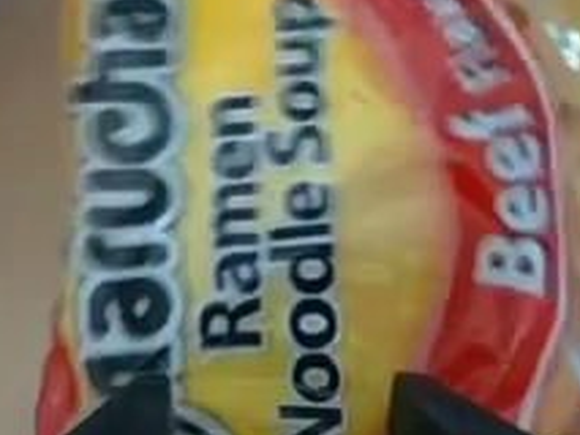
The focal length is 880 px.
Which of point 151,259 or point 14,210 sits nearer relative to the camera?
point 151,259

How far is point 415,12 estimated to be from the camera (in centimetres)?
13.1

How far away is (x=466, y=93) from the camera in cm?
12.6

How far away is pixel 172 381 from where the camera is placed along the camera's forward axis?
0.354ft

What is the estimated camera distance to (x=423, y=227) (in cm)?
11.9

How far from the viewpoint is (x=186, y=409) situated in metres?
0.107

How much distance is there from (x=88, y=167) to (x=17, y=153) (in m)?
0.036

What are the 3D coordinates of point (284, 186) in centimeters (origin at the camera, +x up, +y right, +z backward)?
(0.4, -0.1, -12.0)

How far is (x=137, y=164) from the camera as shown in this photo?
12.0 cm

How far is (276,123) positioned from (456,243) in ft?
0.096

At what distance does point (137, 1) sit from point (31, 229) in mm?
42

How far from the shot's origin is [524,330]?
4.56 inches

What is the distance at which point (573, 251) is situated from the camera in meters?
0.121

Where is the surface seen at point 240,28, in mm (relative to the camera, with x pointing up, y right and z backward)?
(28, -8, -130)

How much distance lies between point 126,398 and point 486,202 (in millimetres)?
56

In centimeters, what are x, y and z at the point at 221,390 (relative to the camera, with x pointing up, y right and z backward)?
(-2.2, -0.9, -10.9)

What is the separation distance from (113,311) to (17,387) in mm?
35

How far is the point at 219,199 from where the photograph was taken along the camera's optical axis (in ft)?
0.391
